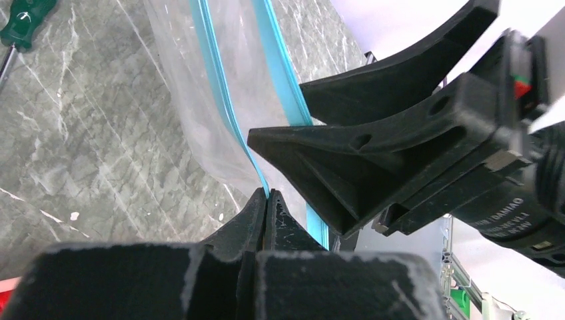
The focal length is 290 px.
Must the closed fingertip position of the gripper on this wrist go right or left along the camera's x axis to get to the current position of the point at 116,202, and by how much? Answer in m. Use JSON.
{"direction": "left", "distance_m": 0.146}

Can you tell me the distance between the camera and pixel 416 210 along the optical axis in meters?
0.130

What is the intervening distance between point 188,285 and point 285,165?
5.07 inches

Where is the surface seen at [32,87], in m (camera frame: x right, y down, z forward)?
(-0.206, -0.062, 0.235)

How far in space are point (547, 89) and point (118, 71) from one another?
32.1 centimetres

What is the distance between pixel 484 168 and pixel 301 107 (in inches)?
3.64

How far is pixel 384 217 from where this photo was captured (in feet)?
0.487

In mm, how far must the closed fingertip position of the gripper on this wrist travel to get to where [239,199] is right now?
214

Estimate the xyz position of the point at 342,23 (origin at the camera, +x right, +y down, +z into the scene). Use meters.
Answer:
(0.130, -0.298, 0.618)

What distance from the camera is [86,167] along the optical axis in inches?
9.88

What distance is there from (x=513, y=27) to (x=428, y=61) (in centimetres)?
56.6

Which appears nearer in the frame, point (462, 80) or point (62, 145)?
point (462, 80)

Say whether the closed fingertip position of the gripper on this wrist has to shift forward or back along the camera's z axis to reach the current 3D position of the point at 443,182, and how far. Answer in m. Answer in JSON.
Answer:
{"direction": "back", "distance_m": 0.046}

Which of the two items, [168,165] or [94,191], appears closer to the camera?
[94,191]

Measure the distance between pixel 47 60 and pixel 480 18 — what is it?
1.029 ft

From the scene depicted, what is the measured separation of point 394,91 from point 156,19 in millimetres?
284

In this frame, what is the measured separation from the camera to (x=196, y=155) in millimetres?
323

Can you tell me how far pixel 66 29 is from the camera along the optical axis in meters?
0.259

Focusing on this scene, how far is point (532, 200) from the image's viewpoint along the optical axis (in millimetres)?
116

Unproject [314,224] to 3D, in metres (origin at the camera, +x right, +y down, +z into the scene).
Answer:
(0.019, 0.037, 0.169)

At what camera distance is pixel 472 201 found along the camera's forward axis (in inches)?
4.87

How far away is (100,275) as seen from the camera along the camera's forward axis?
3.2 centimetres

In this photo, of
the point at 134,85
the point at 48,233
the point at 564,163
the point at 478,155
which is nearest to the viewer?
the point at 478,155

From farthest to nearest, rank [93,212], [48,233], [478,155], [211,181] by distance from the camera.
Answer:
[211,181], [93,212], [48,233], [478,155]

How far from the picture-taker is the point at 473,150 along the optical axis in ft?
0.284

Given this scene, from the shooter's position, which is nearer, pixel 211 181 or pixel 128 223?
pixel 128 223

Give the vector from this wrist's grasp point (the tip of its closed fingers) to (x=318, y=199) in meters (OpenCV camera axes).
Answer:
(0.027, 0.003, 0.011)
